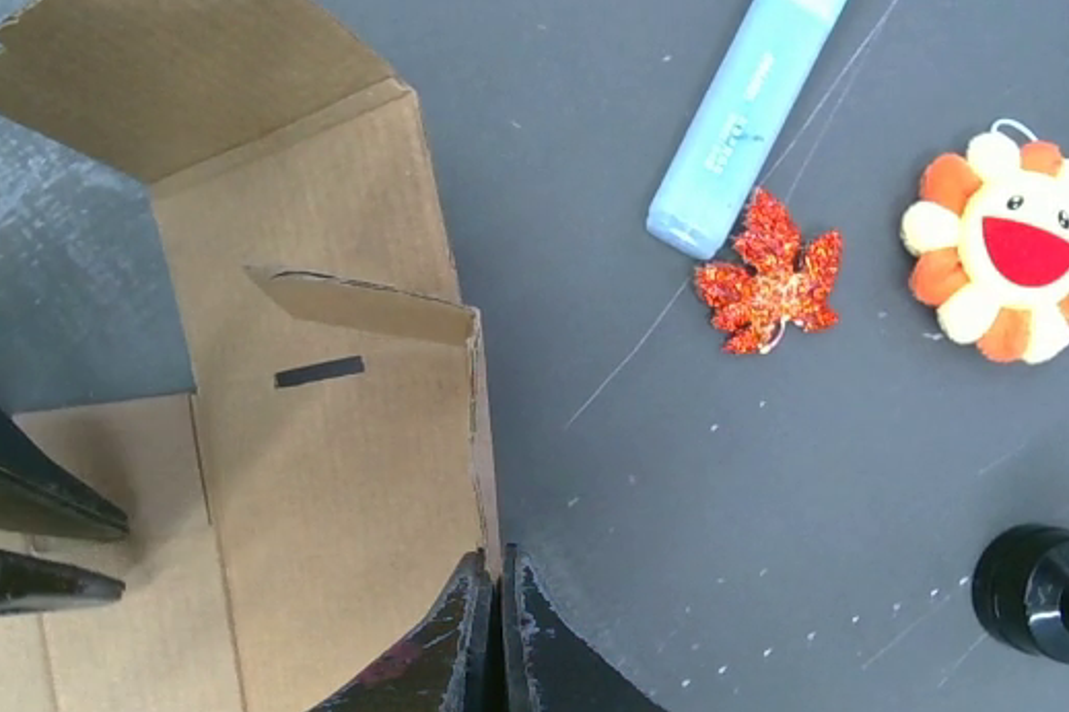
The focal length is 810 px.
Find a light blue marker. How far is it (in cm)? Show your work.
Location: (752, 103)
Edge pixels: (714, 76), (787, 113)
Span in pixels = √((787 - 714)² + (113 - 76)²) = 82 px
Physical span ≈ 2.3 cm
Distance = focal length · physical span / span in pixels = 810 · 2.3 / 82 = 22.7 cm
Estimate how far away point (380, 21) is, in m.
0.220
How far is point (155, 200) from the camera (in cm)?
21.4
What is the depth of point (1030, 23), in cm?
24.8
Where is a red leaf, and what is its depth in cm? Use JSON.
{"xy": [769, 270], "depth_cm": 23.2}
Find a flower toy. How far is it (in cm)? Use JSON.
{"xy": [1014, 243], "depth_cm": 23.0}
